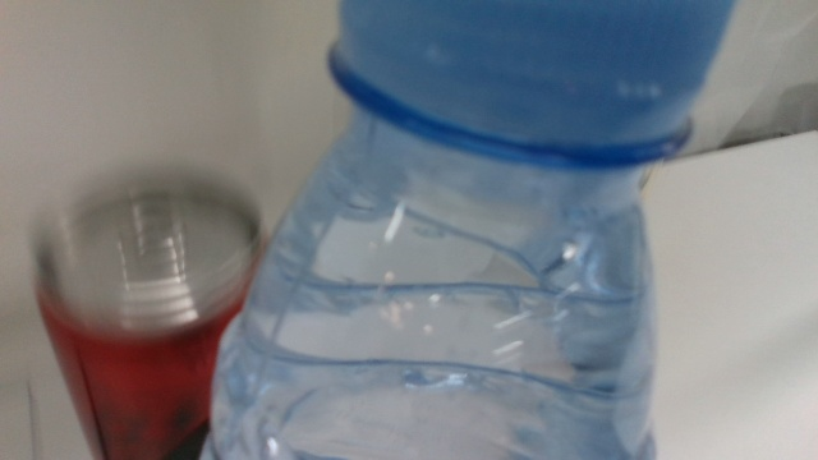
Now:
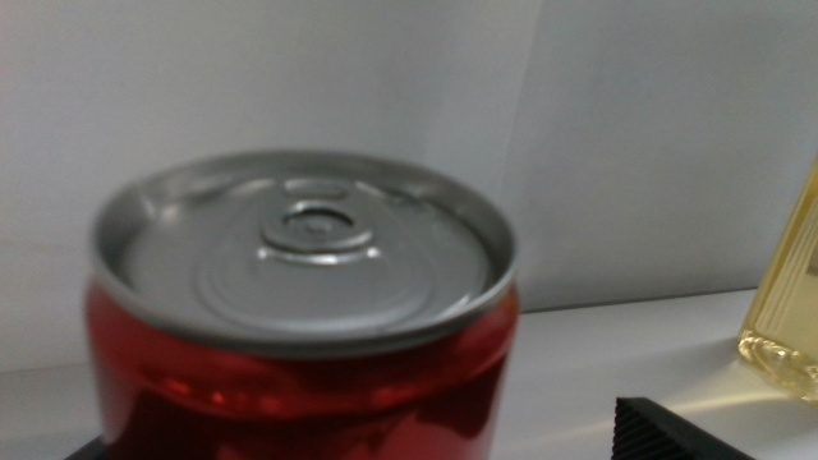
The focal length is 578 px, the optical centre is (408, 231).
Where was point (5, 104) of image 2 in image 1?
out of view
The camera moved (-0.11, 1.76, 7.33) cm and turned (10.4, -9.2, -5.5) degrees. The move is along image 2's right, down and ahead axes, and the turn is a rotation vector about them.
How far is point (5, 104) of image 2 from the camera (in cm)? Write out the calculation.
In image 1: out of view, so can't triangulate
Depth ≈ 18.7 cm
